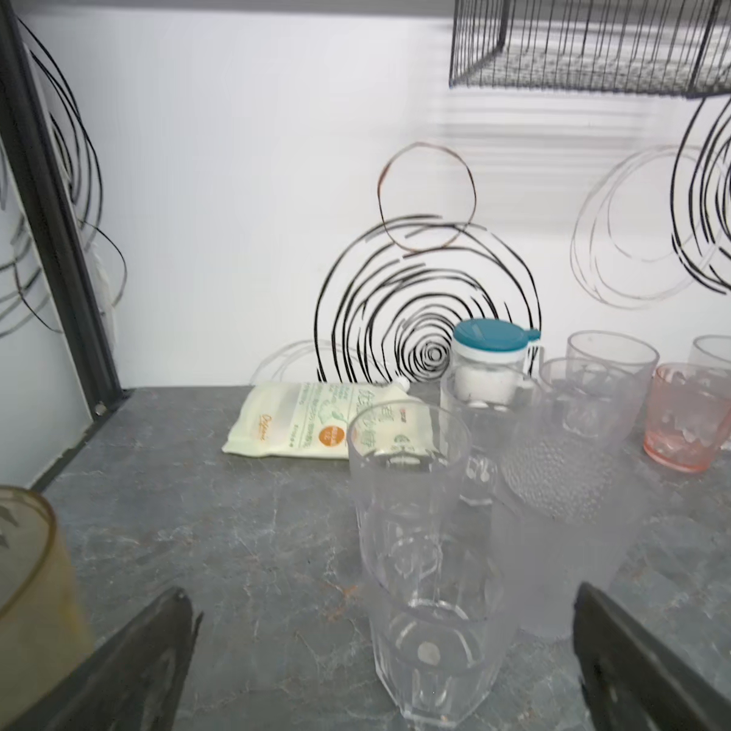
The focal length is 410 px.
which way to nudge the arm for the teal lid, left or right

Looks like right.

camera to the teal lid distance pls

0.458 meters from the camera.

